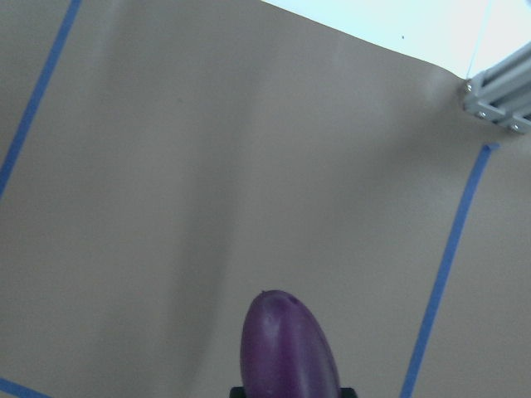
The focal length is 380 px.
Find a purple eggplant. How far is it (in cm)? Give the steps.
Position in the image: (286, 360)
Edges: (241, 344), (327, 344)
Size in the image = 327 - 241 = 86 px
Actual size: about 3.4 cm
Distance from the camera = focal length * actual size / size in the image = 380 * 3.4 / 86 = 15.0 cm
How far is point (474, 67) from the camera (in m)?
0.380
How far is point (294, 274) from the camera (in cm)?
34.5
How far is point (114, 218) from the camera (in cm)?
34.4
